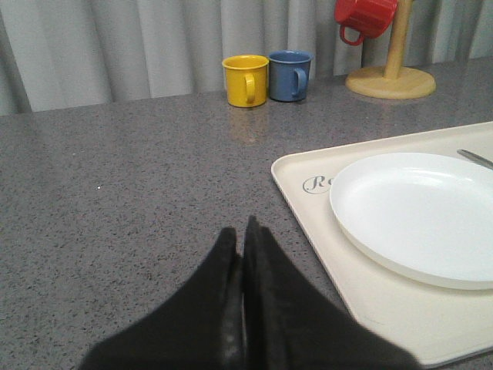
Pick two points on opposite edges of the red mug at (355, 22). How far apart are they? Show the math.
Actual span ≈ 7.9 cm
Endpoints: (337, 22), (390, 22)
Span in pixels = 390 - 337 = 53 px
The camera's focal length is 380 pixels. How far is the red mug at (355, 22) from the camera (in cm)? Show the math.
Depth = focal length * actual span / span in pixels = 380 * 7.9 / 53 = 56.6 cm
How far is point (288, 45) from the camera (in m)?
0.696
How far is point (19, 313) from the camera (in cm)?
28.4
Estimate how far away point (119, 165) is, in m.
0.471
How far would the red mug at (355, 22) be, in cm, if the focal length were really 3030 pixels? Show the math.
Depth = focal length * actual span / span in pixels = 3030 * 7.9 / 53 = 451.6 cm
